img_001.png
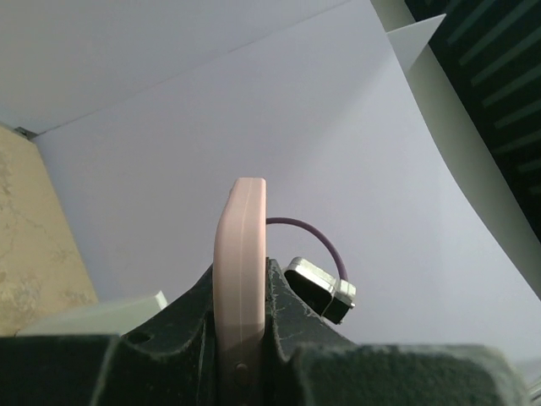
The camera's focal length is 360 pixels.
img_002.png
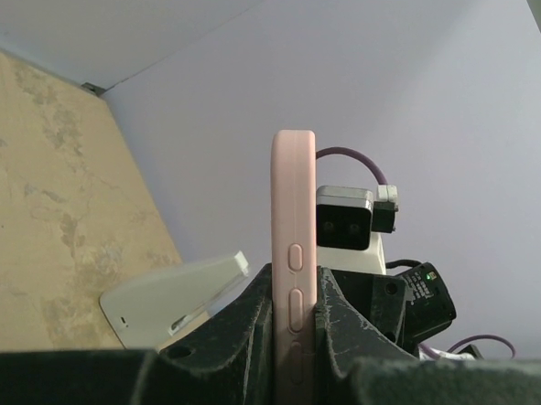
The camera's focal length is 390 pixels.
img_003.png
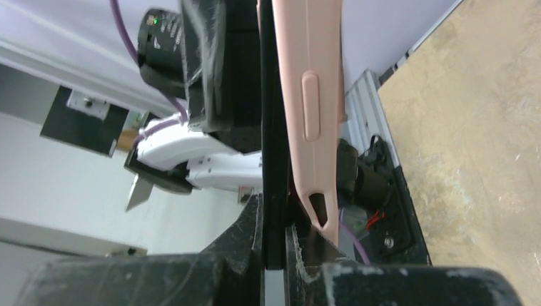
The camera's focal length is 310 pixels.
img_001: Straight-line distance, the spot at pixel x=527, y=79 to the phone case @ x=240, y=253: 256.4 centimeters.
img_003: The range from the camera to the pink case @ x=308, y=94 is 7.7 centimeters.
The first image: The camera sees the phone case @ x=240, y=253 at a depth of 8.8 centimeters.
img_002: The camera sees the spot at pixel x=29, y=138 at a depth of 62.7 centimeters.
